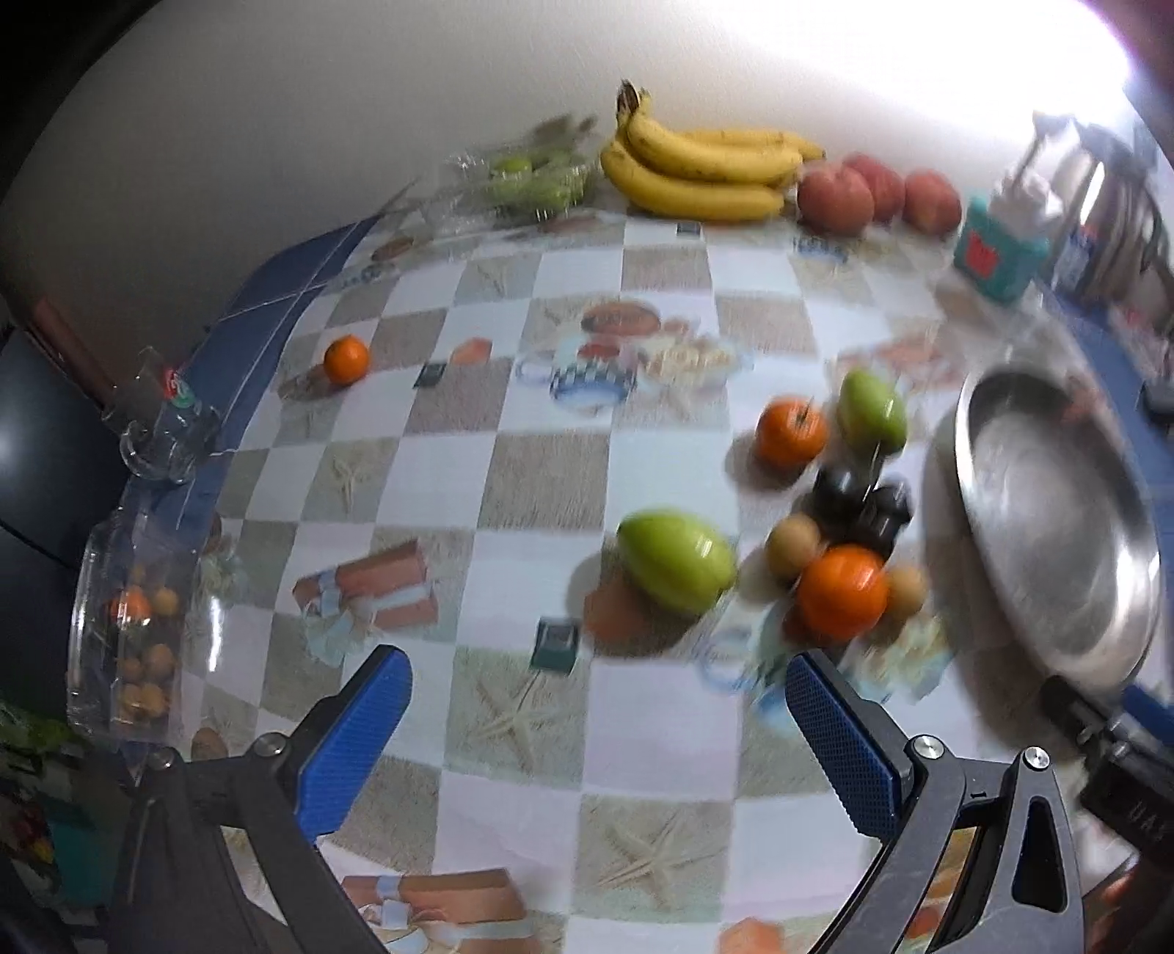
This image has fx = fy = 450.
Query: Looking at a transparency of this image from the side where it reads correctly, is the small orange at (348, 359) to the right or left?
Result: Left.
Query: If a detector's box for the big green fruit at (670, 551) landed squarely on the small orange at (348, 359), is the box displaced to the left or right of where it belongs?
Result: Left.
Query: A robot ignoring depth compares the image sizes of the small orange at (348, 359) and the big green fruit at (670, 551). Would it underestimate or overestimate the true size of the small orange at (348, 359) relative to the big green fruit at (670, 551)?
Result: Underestimate.
